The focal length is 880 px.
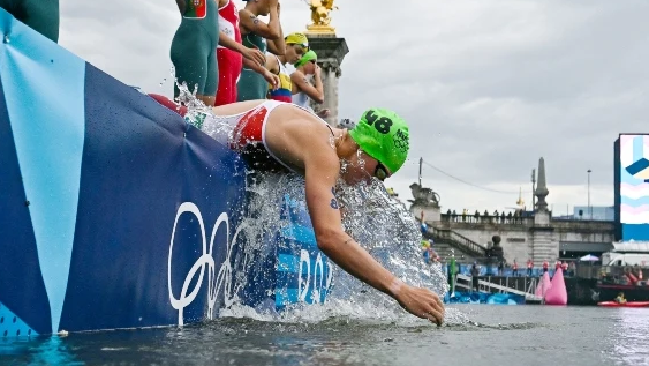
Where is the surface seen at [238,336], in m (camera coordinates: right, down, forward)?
(-0.31, 0.55, 3.13)

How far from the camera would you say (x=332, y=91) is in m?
23.4

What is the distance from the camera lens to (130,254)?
12.0 feet

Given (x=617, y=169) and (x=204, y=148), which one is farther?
(x=617, y=169)

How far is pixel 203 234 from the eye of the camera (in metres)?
4.49

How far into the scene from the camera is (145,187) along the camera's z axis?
3801 mm

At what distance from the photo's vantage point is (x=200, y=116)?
492cm

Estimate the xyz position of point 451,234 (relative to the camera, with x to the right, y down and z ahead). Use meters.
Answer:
(6.53, 2.71, 46.08)

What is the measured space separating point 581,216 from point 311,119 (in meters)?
51.4

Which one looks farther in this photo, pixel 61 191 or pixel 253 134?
pixel 253 134

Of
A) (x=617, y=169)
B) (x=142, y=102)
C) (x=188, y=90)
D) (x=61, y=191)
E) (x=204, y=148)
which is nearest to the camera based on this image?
(x=61, y=191)

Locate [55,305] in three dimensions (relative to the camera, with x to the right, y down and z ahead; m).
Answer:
(-0.97, 0.44, 3.12)

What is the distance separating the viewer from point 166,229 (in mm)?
3981

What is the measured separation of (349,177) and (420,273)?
7.33ft

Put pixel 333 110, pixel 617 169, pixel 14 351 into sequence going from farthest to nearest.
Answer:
pixel 617 169 > pixel 333 110 > pixel 14 351

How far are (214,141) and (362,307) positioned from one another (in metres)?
1.90

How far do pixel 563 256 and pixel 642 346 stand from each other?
4905 cm

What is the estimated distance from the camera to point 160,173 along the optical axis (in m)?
3.94

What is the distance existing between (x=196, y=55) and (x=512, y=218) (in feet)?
156

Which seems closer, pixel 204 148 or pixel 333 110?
pixel 204 148

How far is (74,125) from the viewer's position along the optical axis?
3.23m

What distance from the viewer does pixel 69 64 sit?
325 centimetres

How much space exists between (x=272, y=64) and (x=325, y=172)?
15.1 ft
